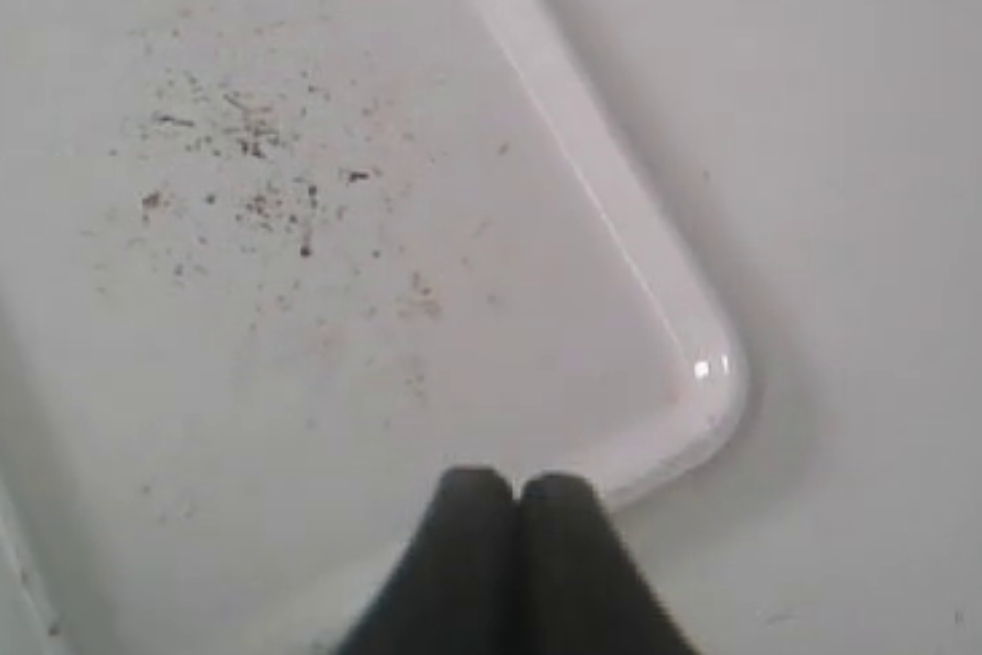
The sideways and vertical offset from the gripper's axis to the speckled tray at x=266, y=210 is 7 cm to the left and 5 cm down.
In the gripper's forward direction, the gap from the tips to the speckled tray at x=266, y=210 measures 24 cm.
